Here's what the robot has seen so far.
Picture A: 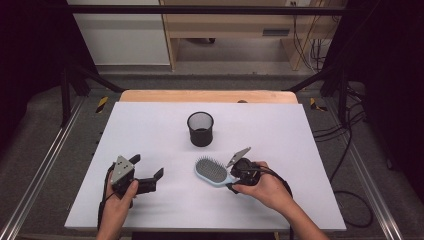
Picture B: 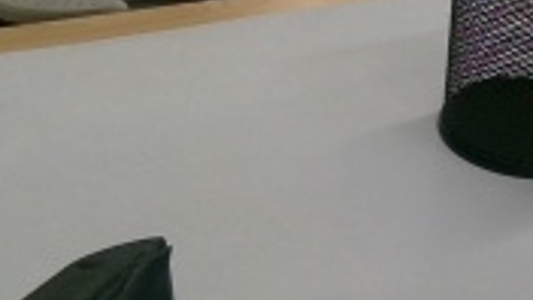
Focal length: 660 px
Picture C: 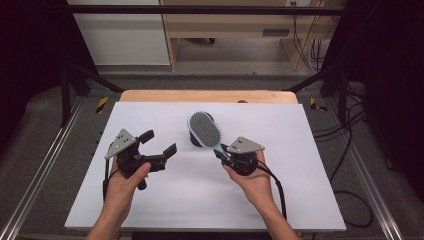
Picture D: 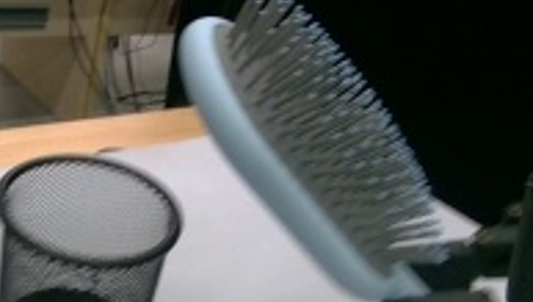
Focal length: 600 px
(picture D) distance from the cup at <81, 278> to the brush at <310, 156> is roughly 11.4 cm
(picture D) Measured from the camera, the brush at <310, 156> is 20.9 cm away.
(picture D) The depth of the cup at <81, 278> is 24.7 cm.
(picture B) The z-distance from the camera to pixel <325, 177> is 27.7 cm.
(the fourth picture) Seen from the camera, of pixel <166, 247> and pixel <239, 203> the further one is pixel <239, 203>.
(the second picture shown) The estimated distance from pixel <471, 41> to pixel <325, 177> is 8.1 cm.
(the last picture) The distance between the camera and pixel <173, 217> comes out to 29.0 cm.
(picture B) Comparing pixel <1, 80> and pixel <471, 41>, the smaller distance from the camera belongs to pixel <471, 41>.
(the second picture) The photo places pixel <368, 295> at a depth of 21.4 cm.
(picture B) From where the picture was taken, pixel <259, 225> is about 25.3 cm away.
